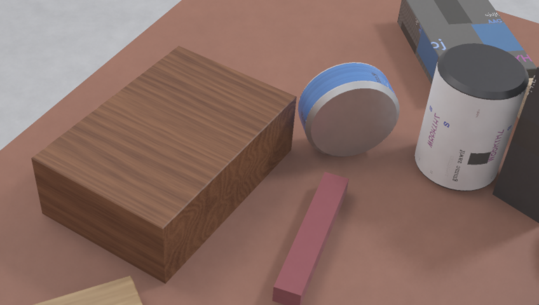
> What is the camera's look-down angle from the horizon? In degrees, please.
42
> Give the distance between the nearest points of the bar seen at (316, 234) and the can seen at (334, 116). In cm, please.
2.9
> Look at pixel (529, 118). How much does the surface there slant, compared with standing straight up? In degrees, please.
0
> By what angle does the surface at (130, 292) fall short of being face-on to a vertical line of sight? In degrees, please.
0
